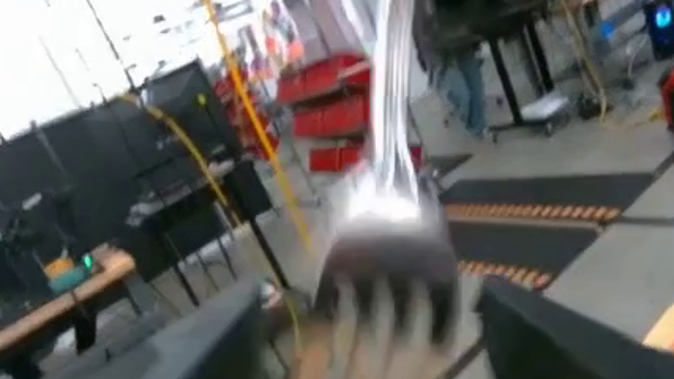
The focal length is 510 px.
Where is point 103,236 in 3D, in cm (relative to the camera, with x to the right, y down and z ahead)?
(-136.6, 27.3, 296.3)

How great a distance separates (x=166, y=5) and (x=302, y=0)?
37.27 inches

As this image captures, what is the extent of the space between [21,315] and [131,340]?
51.7 cm

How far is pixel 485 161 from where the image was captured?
406.3 centimetres

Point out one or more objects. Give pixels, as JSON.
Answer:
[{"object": "fork", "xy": [382, 261]}]

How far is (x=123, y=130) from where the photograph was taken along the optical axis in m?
2.723

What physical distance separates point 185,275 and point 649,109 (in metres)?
3.259

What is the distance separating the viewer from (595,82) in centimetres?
416.3

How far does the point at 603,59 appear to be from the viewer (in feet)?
14.131

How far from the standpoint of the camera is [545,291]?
7.272 feet

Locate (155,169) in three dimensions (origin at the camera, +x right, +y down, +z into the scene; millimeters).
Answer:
(-958, -102, 2694)

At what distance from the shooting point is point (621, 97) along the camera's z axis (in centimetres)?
398.9

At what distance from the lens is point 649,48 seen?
444.8 cm

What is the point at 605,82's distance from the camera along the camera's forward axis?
416.3cm

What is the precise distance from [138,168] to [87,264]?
57.2 cm

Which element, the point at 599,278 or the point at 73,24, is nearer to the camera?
the point at 599,278

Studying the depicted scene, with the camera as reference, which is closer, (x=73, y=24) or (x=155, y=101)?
(x=155, y=101)

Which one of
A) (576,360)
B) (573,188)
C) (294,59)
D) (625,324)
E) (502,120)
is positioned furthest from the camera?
(502,120)
